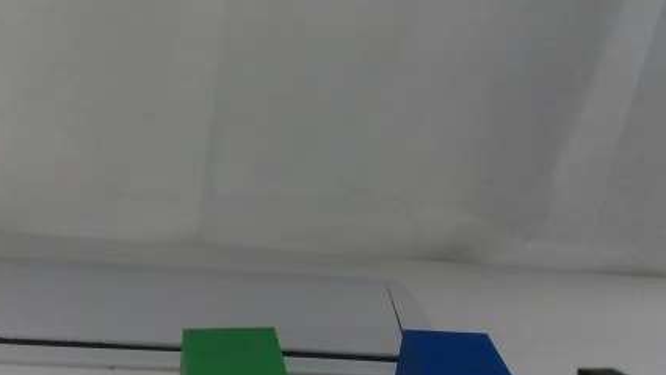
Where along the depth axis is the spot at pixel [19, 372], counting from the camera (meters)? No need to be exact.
about 0.39 meters

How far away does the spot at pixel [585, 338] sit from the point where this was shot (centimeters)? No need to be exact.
about 51 centimeters

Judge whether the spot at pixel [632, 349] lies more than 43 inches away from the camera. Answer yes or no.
no

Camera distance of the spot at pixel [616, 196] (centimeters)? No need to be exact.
about 60 centimeters

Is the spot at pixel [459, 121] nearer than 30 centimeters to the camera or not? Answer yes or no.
no

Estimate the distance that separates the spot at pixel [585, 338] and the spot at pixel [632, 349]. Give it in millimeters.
about 31 millimeters

